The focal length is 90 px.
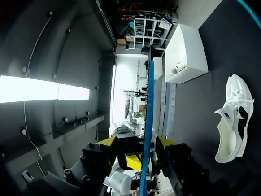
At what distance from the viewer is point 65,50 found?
2155 mm

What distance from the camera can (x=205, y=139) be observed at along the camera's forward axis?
1.090 feet

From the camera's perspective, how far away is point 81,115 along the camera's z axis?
3495 millimetres

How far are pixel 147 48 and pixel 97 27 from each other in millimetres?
2510

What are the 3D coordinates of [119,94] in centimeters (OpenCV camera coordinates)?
(-54.7, -18.8, 487.4)

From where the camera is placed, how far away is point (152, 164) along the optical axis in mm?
1570

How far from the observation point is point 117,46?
484.4 centimetres

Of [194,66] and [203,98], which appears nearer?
[194,66]

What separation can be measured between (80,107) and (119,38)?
371.6cm

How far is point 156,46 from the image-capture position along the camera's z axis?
4.307 metres

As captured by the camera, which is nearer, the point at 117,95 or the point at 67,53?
the point at 67,53

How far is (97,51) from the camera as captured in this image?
4.337 meters

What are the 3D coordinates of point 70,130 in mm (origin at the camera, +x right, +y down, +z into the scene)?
(-1742, 902, 2222)

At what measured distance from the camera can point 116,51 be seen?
4.866m

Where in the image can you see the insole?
(147, 127)

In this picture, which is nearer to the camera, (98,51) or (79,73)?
(79,73)

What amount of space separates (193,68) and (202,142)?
38.6 cm

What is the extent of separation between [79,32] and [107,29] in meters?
1.504
